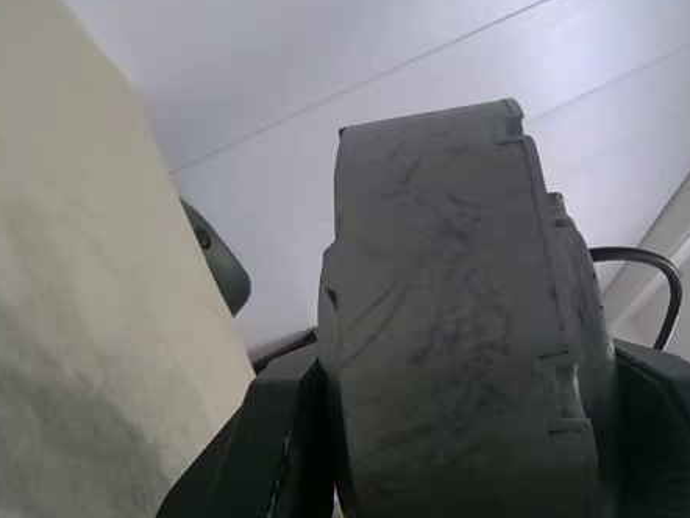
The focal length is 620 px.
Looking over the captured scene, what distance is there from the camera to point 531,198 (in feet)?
0.29

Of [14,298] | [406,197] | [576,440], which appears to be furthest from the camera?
[14,298]

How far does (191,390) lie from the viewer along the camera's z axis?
49.4cm

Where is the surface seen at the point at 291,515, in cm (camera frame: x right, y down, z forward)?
(-0.6, 2.9, 6.7)

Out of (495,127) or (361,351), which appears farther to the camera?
(495,127)

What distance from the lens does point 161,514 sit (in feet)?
0.22

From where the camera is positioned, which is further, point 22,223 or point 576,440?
point 22,223

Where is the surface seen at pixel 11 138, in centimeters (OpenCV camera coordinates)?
(-21.2, -7.7, 41.8)

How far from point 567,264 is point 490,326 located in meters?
0.01

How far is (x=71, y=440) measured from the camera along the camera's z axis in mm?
286

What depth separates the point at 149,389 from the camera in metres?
0.41

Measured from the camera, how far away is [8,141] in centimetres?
41.2

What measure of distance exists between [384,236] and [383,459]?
3.2 cm

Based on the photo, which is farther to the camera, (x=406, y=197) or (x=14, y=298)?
(x=14, y=298)

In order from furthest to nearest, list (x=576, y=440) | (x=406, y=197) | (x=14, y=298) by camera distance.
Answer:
(x=14, y=298) → (x=406, y=197) → (x=576, y=440)

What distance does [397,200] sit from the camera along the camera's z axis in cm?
9.4

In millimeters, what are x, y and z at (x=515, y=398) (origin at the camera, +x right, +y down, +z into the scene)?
(21, 17, 71)

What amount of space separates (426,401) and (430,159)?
0.138ft

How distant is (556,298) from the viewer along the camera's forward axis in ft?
0.25

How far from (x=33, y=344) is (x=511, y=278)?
28.2 centimetres

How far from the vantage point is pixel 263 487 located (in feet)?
0.21

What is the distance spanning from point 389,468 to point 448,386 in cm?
1.2
